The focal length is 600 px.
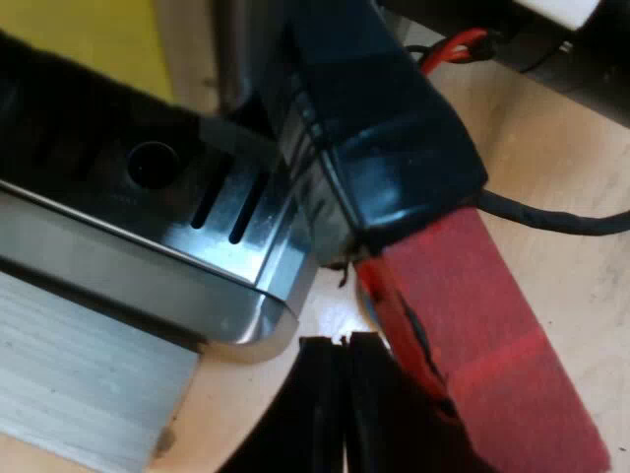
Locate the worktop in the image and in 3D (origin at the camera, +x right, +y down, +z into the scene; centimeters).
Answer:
(551, 148), at (12.4, -5.6, 32.6)

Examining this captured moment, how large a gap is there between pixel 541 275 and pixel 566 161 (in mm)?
66

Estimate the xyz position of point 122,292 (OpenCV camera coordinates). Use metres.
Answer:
(-0.074, 0.015, 0.221)

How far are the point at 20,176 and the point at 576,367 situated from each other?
26.4 cm

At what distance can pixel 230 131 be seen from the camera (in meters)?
0.233

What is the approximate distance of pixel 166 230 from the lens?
223mm

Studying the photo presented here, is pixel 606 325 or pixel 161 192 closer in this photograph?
pixel 161 192

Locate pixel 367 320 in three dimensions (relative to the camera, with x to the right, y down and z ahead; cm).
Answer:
(2.2, 3.3, 28.7)

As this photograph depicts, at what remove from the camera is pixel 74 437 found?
0.208m

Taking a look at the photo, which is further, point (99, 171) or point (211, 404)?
point (211, 404)

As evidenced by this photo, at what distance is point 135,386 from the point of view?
21.5 cm

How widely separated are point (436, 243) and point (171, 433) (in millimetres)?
197

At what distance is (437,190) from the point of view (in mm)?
104

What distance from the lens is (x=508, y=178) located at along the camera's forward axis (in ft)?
1.040

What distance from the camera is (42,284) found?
219 mm

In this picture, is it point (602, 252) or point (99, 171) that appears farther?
point (602, 252)

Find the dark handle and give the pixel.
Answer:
[384,128]

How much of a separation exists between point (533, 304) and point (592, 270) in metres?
0.039

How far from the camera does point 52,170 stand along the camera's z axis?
220 mm
